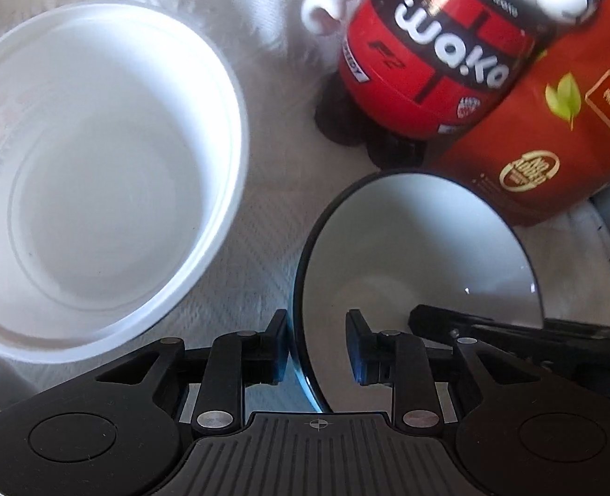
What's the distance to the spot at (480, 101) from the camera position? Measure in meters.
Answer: 0.155m
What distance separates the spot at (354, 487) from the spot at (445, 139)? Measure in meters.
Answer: 0.200m
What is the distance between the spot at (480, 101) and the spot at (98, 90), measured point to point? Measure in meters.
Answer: 0.212m
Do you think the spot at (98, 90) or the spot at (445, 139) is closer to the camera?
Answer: the spot at (98, 90)
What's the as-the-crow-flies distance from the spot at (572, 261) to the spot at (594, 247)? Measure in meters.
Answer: 0.033m
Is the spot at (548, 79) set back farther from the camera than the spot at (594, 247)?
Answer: no
